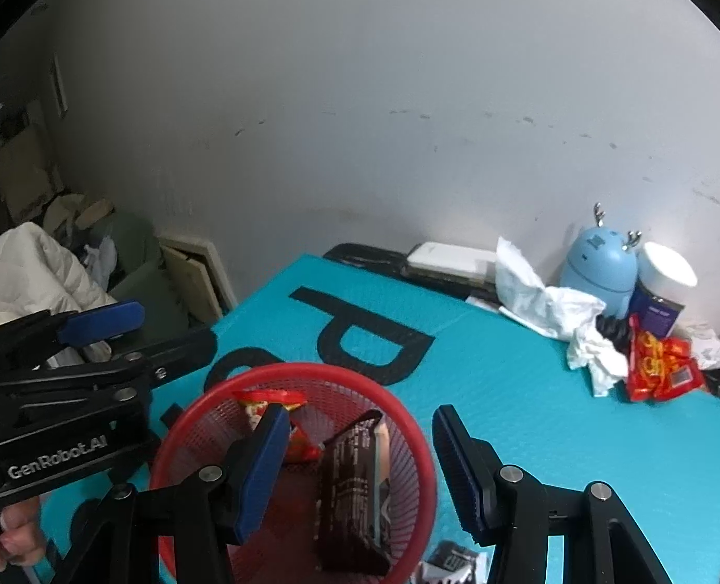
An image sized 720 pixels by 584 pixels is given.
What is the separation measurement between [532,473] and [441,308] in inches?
7.46

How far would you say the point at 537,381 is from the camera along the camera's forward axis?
240mm

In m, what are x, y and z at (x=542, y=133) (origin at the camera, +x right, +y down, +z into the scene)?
(0.186, -0.170, 0.264)

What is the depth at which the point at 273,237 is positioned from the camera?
1.999 ft

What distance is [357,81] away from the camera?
1.114ft

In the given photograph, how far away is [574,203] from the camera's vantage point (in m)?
0.283

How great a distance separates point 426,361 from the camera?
27.5cm

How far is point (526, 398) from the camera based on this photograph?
0.228m

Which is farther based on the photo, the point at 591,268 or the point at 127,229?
the point at 127,229

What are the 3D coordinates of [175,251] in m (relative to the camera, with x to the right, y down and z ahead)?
(-0.570, -0.139, 0.875)

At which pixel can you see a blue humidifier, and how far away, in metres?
(600, 270), 0.239 metres

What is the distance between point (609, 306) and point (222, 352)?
0.396 metres

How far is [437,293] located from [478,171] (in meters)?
0.151

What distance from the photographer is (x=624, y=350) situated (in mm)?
218

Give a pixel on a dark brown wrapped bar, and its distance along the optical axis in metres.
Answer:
(355, 497), 0.145 metres

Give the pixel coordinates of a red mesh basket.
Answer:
(422, 470)

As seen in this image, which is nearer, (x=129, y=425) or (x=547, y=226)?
(x=129, y=425)

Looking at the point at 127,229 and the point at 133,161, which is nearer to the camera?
the point at 133,161

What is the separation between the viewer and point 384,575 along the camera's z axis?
0.106 metres

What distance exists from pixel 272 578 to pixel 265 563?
0.039ft
